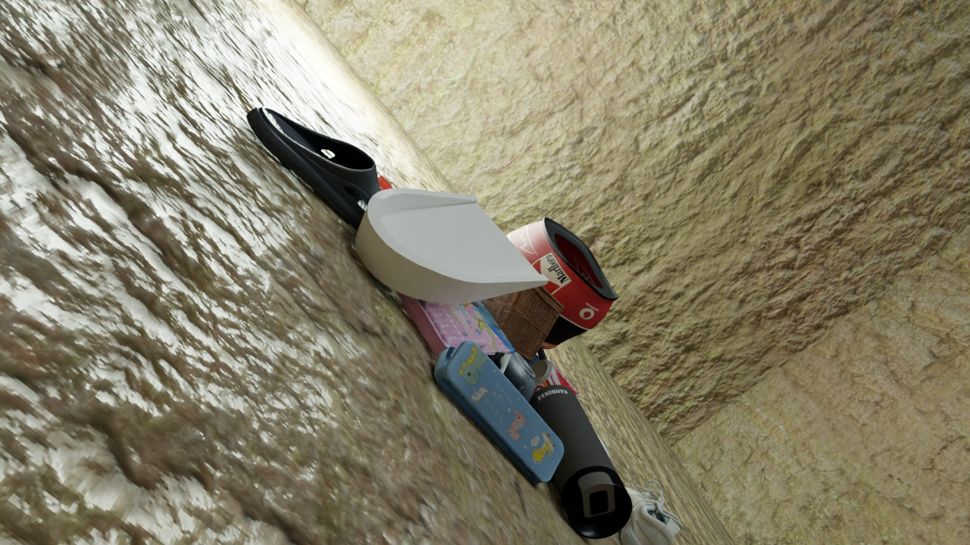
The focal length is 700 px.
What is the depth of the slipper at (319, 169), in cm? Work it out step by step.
Edge pixels: (249, 111), (363, 214)
Physical span across the line of sight ≈ 20.9 cm
Span in the image = sqrt((363 - 249)^2 + (214 - 111)^2) = 154 px
Depth = focal length * physical span / span in the image = 700 * 20.9 / 154 = 95.0 cm
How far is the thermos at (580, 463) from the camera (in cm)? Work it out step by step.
Edge pixels: (538, 388), (611, 534)
Physical span across the line of sight ≈ 22.9 cm
Span in the image = sqrt((611 - 538)^2 + (534 - 388)^2) = 163 px
Depth = focal length * physical span / span in the image = 700 * 22.9 / 163 = 98.3 cm
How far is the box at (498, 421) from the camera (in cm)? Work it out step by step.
Edge pixels: (442, 351), (556, 469)
Physical span across the line of sight ≈ 19.7 cm
Span in the image = sqrt((556 - 442)^2 + (469 - 351)^2) = 164 px
Depth = focal length * physical span / span in the image = 700 * 19.7 / 164 = 84.1 cm
